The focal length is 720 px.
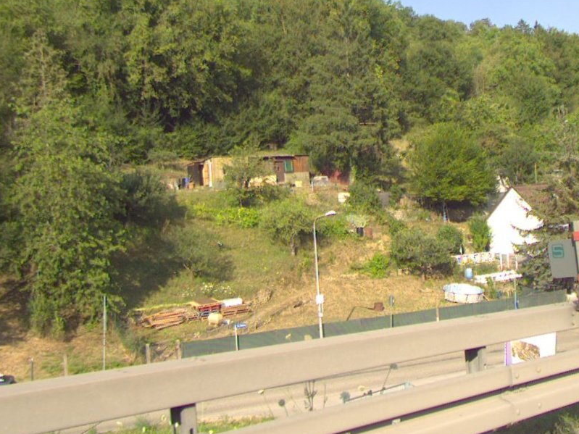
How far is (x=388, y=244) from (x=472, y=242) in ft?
24.6

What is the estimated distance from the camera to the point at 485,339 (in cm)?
3970

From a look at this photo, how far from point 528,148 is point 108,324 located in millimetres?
48539

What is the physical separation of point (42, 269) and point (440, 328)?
71.3 feet

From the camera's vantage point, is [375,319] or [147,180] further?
[147,180]

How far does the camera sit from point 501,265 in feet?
187

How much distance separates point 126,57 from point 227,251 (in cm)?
2358

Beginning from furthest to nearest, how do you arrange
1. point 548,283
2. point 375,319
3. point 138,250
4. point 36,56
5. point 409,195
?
point 409,195 > point 548,283 > point 138,250 > point 36,56 > point 375,319

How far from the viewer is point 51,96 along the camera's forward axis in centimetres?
4166

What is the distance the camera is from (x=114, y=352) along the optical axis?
36100 mm

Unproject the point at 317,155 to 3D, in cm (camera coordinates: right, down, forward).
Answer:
(282, -598, 7280)

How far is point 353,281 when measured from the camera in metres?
51.4

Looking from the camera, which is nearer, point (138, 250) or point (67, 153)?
point (67, 153)

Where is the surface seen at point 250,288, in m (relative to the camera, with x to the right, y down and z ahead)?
(-2.46, 4.44, 46.27)

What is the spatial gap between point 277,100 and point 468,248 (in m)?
27.2

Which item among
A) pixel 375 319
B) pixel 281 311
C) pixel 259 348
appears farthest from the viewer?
pixel 281 311

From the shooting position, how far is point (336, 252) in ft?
180

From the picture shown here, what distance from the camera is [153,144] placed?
67289 mm

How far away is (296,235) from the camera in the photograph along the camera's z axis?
184 feet

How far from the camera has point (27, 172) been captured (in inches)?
1444

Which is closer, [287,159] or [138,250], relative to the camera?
[138,250]

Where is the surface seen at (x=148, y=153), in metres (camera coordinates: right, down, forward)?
(-12.45, -5.41, 64.32)

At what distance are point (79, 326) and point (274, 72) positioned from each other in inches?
1617
